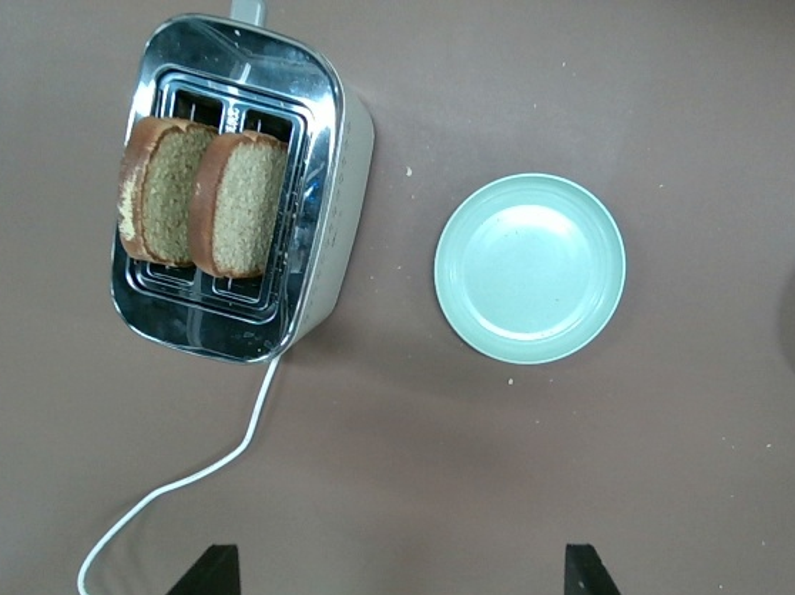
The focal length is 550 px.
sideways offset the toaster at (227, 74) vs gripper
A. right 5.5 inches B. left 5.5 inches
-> B
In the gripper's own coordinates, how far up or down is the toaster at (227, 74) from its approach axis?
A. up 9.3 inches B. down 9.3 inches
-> A
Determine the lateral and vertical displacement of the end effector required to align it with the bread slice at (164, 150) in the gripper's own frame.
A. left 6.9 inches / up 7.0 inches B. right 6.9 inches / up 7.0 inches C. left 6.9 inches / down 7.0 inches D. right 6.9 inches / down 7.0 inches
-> A
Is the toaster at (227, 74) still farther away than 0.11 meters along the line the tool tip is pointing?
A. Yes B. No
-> A
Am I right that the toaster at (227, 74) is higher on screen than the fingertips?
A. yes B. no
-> A
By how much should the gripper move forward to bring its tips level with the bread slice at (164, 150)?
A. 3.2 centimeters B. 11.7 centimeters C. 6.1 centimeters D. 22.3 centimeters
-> D
